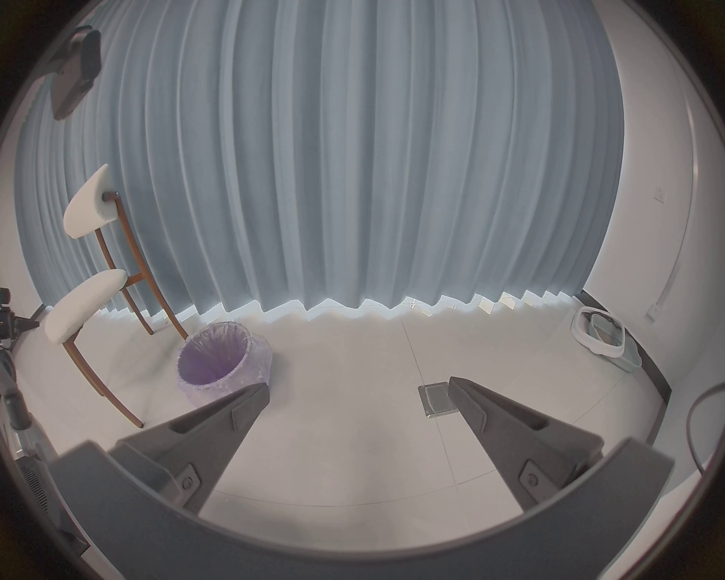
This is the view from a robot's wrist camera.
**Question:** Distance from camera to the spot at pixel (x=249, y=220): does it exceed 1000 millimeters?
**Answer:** no

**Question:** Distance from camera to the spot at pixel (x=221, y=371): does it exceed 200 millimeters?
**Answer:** yes

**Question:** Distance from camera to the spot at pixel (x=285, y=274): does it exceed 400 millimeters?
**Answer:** yes

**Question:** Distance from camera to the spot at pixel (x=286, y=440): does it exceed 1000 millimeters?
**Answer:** no

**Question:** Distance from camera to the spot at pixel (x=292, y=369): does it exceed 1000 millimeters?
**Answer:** no

